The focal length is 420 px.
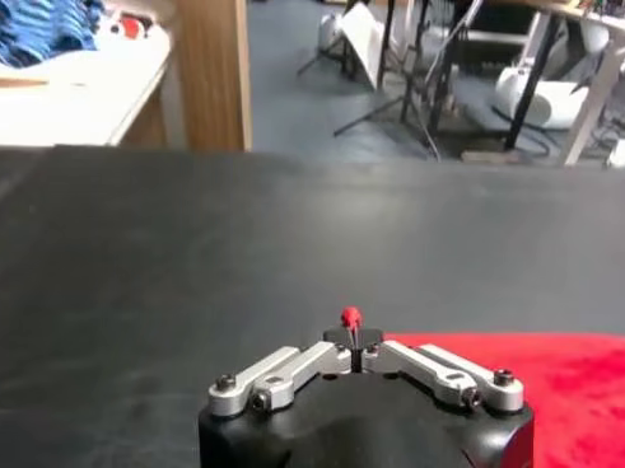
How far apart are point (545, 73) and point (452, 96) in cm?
61.4

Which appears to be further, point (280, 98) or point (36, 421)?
point (280, 98)

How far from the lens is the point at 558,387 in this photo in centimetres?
22.3

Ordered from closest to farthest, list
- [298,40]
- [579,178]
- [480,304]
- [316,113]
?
[480,304] → [579,178] → [316,113] → [298,40]

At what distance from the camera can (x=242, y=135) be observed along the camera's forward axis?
0.862 m

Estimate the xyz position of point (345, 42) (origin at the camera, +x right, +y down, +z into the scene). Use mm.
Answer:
(242, -1383, 3009)

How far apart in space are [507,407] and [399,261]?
160mm

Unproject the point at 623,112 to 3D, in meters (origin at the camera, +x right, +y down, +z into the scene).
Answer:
(2.218, -0.867, 2.840)

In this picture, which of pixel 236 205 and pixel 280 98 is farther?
pixel 280 98

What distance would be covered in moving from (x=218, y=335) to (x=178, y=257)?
0.074 metres

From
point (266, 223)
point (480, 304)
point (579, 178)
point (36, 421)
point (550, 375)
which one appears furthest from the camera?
point (579, 178)

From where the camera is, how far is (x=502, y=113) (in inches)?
108.24

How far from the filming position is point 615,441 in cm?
19.9

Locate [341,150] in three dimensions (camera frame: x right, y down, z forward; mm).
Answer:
(155, -433, 2174)

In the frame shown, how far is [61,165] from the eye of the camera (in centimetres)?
37.1

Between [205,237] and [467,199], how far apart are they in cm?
22.9

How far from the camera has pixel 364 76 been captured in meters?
3.109

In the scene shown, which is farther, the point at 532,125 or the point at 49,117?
the point at 532,125

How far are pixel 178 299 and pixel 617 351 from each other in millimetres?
268

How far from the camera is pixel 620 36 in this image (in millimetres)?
1294

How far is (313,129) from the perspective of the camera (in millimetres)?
2373

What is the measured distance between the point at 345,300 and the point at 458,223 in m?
0.136

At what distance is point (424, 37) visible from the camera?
372.2 centimetres
